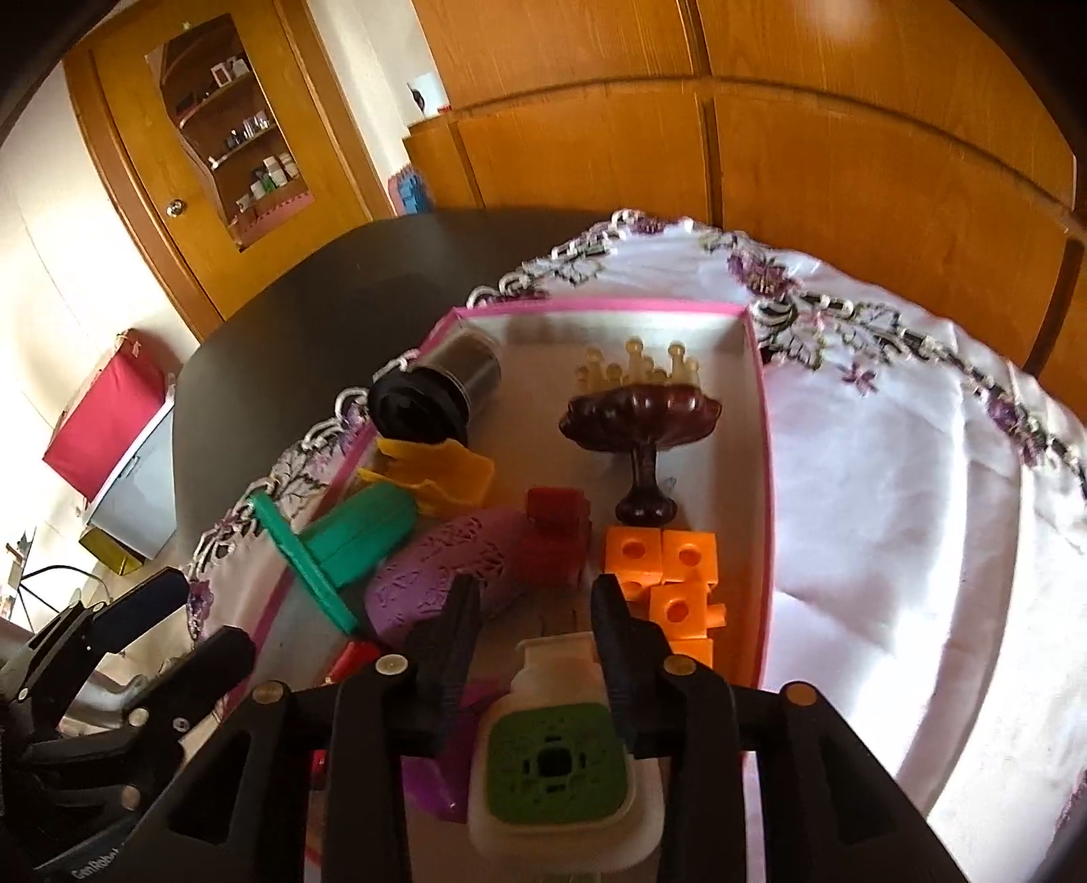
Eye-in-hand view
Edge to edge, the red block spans 2.4 centimetres.
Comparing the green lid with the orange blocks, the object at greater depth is the orange blocks.
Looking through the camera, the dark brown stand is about 14.8 centimetres away.
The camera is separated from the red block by 14.9 centimetres.
